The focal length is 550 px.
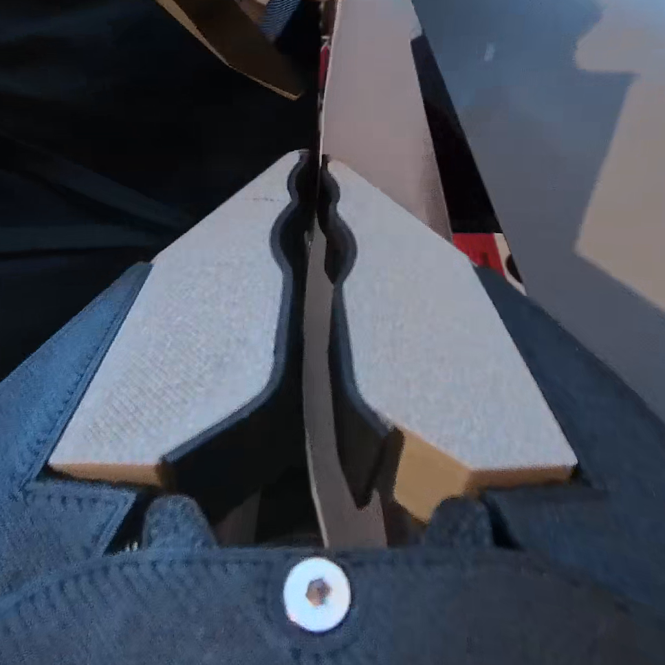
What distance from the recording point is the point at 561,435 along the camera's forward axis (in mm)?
73

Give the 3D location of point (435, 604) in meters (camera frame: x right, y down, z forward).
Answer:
(0.009, 0.023, 0.056)

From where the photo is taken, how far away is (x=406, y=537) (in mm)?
153

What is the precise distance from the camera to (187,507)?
6.5 cm

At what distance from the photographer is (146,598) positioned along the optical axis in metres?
0.055

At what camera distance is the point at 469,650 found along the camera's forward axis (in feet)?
0.176

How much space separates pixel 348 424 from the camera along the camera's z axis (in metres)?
0.080

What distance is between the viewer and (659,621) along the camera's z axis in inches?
2.28

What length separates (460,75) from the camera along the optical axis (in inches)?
10.30

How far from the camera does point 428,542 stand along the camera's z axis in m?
0.064
